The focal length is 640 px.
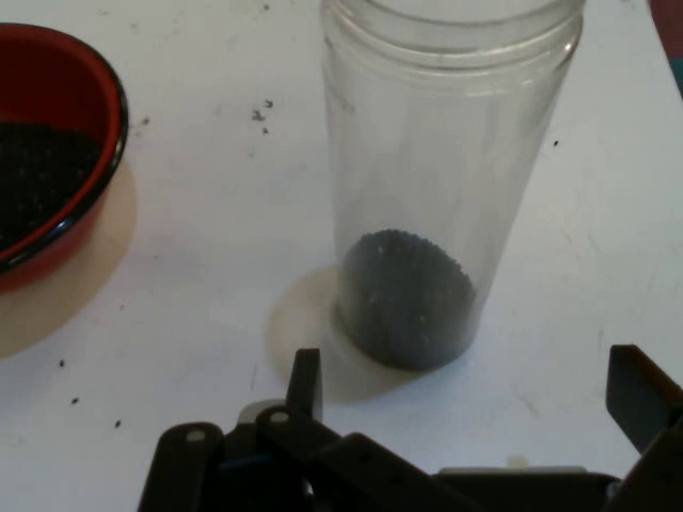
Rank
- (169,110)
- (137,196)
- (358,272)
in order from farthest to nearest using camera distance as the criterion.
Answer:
(169,110)
(137,196)
(358,272)

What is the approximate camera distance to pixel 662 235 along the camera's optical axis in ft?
1.032

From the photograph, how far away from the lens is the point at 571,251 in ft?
1.020

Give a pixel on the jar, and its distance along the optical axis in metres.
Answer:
(437, 202), 0.181 metres

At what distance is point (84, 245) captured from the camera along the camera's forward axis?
1.057 ft

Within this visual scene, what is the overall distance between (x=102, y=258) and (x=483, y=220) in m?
0.203

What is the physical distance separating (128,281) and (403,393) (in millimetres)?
141

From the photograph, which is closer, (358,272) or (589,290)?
(358,272)

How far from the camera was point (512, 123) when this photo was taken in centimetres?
15.6

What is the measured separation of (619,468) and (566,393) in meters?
0.035

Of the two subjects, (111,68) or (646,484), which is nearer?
(646,484)

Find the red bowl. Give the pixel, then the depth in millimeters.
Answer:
(53, 202), 289 millimeters

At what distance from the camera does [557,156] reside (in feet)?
1.123

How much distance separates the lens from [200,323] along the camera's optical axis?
29.7 centimetres

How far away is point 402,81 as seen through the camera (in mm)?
146

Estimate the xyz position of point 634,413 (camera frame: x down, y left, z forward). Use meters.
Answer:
(0.038, -0.071, 0.157)

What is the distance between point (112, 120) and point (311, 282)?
0.375 ft

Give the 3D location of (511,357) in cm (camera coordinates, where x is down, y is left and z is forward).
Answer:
(4.4, -7.5, 28.3)

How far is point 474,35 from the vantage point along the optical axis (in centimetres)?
13.6
